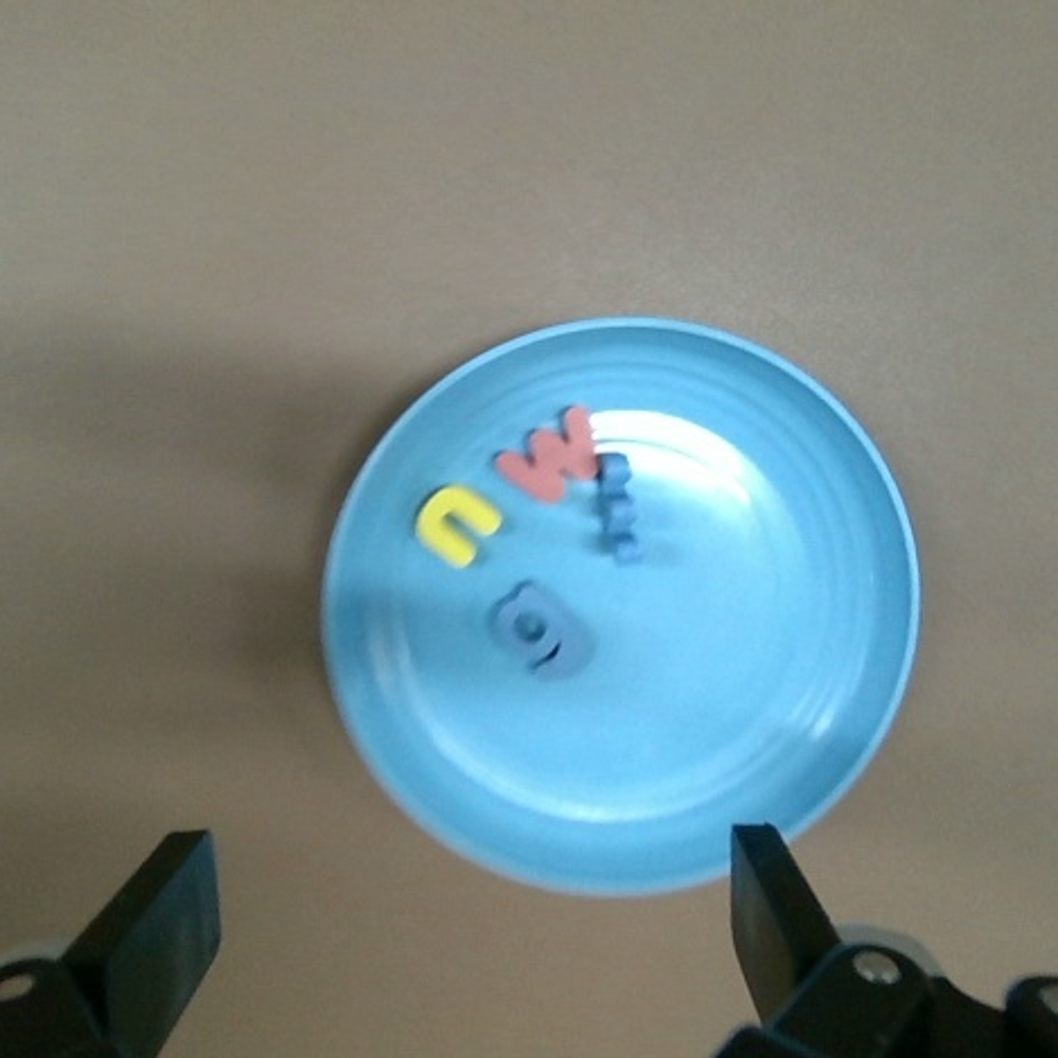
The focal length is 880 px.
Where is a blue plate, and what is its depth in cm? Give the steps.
Position in the image: (725, 691)
Opposite edges: (323, 606), (917, 606)
Size in the image = 917 − 323 = 594 px
Actual size ≈ 19.8 cm
Distance = focal length × actual size / size in the image = 880 × 19.8 / 594 = 29.3 cm
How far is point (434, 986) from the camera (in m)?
0.34
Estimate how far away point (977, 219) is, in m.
0.29
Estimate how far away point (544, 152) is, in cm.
28.5
